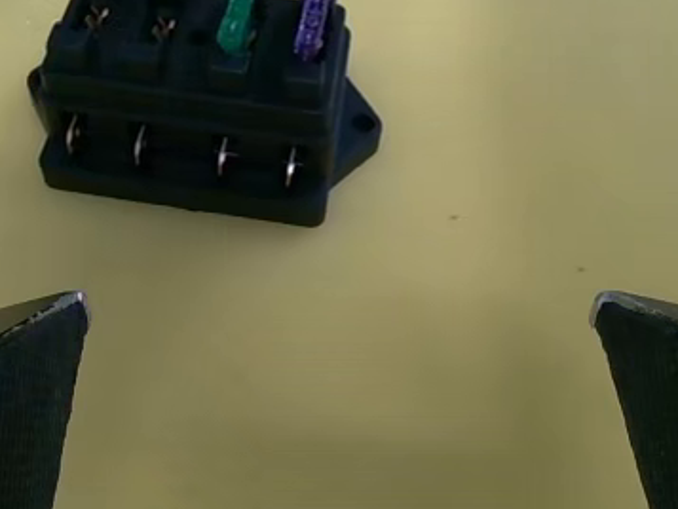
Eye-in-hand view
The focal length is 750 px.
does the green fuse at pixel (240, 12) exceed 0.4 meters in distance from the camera no
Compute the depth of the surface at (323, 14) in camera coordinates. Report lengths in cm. approx. 14.8 centimeters
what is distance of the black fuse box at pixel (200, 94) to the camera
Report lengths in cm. approx. 14.4 centimeters
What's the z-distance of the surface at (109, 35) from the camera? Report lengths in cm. approx. 14.9 centimeters
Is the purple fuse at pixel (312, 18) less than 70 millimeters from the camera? no
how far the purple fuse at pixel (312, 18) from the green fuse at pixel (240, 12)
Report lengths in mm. approx. 14 millimeters
